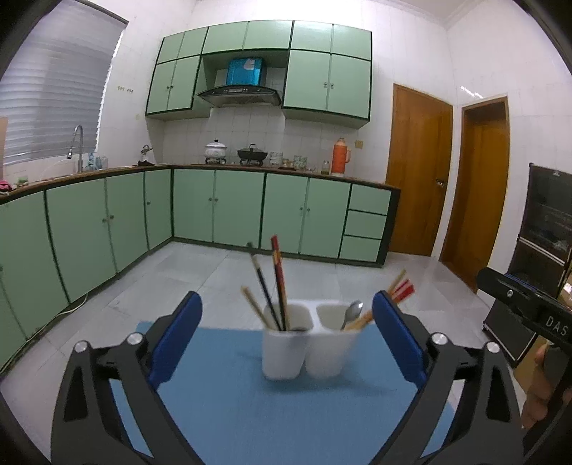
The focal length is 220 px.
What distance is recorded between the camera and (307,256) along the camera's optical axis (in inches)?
78.95

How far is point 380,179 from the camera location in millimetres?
2244

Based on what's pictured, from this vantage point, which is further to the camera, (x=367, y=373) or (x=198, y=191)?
(x=198, y=191)

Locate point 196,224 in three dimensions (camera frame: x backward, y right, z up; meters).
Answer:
(-2.002, -0.882, 0.103)

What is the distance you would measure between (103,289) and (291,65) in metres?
2.361

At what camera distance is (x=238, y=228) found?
1.977 metres

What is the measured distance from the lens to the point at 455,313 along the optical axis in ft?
4.130

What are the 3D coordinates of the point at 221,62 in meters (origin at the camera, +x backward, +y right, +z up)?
(-1.765, -0.711, 1.878)

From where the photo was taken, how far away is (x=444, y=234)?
224.5 centimetres

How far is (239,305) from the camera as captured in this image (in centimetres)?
127.3

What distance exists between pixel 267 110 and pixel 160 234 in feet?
5.565

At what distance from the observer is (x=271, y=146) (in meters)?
2.238

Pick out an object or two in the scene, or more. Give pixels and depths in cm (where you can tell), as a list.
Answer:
- red chopstick (279, 283)
- spoon (352, 313): 32.9 cm
- white two-compartment holder (307, 343): 28.1 cm
- blue mat (250, 393): 27.3 cm
- black appliance (543, 258)

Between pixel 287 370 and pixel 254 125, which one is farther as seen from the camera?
pixel 254 125

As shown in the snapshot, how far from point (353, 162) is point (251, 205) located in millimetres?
1192

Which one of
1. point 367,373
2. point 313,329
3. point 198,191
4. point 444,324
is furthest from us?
point 198,191

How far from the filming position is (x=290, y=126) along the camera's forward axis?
2.161 metres

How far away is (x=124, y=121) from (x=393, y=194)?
2.665 m
